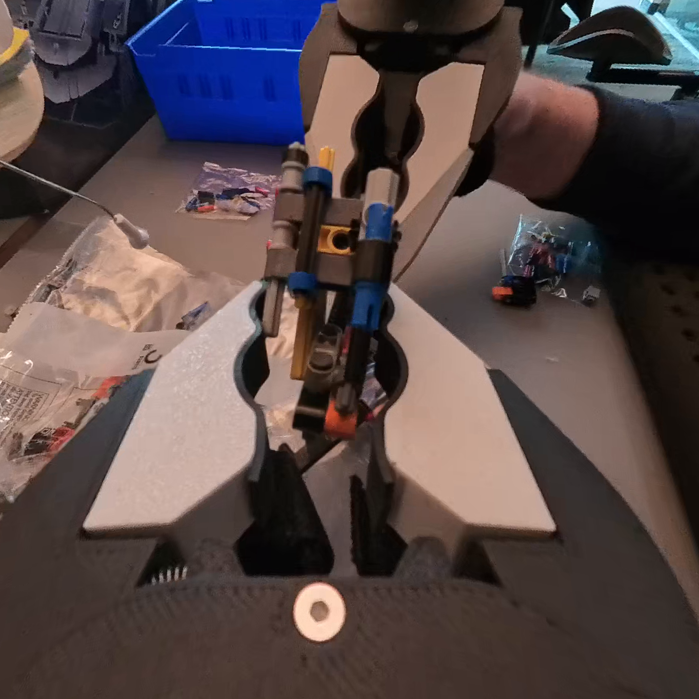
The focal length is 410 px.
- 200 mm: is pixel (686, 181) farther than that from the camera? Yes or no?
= yes
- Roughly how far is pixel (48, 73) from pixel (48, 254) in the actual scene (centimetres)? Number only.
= 16.9
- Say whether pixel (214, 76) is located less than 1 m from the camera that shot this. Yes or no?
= yes
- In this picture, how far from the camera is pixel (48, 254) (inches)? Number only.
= 13.5
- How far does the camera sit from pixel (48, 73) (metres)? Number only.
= 0.345
